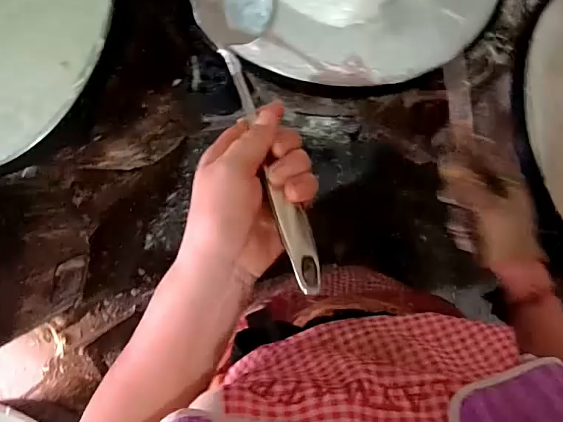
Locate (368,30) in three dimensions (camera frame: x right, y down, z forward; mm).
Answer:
(92, -195, 455)

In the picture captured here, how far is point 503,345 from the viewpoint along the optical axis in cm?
30.8

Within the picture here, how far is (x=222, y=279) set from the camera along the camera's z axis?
0.289 meters

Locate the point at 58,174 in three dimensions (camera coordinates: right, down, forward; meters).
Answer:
(-0.512, -0.088, 0.952)

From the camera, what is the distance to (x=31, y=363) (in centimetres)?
140.5

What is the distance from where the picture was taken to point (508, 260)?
0.391 metres

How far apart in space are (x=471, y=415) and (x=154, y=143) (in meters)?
0.759

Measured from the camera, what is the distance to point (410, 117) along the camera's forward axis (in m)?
0.941

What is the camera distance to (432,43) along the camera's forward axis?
1.482 feet

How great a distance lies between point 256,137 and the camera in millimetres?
309

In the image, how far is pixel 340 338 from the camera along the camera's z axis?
0.356 meters

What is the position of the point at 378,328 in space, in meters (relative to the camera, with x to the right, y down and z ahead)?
(0.079, 0.097, 0.358)

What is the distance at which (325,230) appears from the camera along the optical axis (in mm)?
1232
